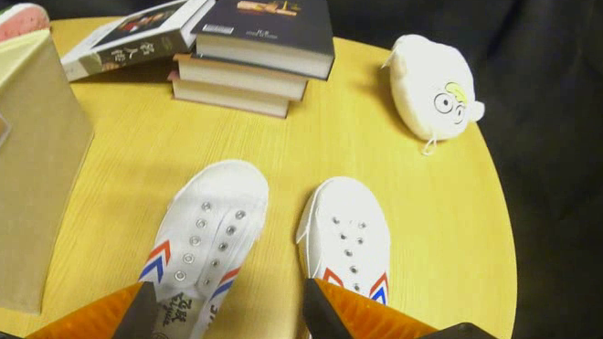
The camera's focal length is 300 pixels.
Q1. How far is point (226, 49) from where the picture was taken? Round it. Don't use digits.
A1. thirty-three centimetres

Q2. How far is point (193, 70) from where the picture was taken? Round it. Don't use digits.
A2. thirty-five centimetres

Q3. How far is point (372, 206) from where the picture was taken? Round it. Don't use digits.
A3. thirty centimetres

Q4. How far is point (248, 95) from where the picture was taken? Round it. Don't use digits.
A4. thirty-nine centimetres

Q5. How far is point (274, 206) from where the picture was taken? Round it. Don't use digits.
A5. thirty-two centimetres

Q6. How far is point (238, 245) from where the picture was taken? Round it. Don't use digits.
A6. twenty-five centimetres

